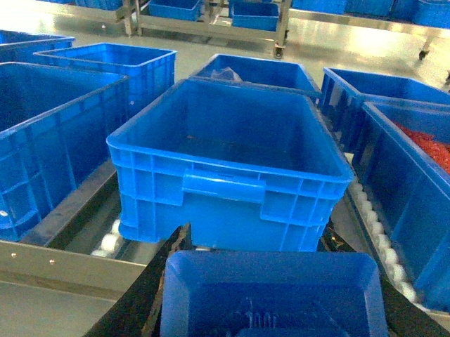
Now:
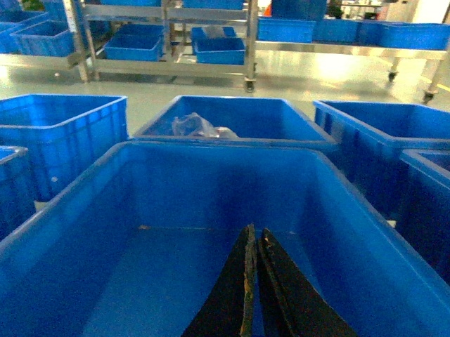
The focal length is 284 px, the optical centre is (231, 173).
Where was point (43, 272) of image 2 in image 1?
[155, 129]
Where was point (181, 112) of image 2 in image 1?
[218, 67]
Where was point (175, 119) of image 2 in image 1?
[213, 71]
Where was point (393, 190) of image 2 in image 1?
[357, 130]
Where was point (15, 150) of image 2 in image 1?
[123, 76]
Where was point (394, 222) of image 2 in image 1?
[355, 152]
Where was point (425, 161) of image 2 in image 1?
[374, 109]
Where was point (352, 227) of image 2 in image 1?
[310, 131]
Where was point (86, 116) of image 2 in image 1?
[153, 62]
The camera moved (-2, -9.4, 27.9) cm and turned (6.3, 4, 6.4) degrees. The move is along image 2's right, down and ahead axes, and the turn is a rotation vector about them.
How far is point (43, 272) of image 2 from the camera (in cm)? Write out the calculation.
Match in image 1: (155, 129)
Lens distortion: small
With the camera's turn undone = (155, 129) rotated by (-6.3, -4, -6.4) degrees = (131, 170)
Parallax in y = 170 - 272 = -102 px
Pixels from centre = 170 - 173 = -3 px
Depth = (focal length * move down - pixels from centre * move ahead) / parallax = (284 * (-9.4) - (-3) * 27.9) / (-102) = (-2669.6 - (-83.7)) / (-102) = -2585.9 / (-102) = 25.4 cm
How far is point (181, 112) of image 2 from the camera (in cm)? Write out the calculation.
Match in image 1: (218, 67)
Lens distortion: small
With the camera's turn undone = (218, 67) rotated by (-6.3, -4, -6.4) degrees = (189, 104)
Parallax in x = 189 - 181 = 8 px, too small to triangulate
Depth by eye: about 87.0 cm
